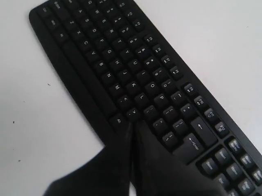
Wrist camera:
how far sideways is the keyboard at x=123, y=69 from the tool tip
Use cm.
Roughly 0.9cm left.
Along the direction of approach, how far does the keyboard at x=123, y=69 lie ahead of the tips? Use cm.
About 15.5cm.
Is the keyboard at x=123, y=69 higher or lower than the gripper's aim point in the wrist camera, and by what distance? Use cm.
Just 0.6cm up.
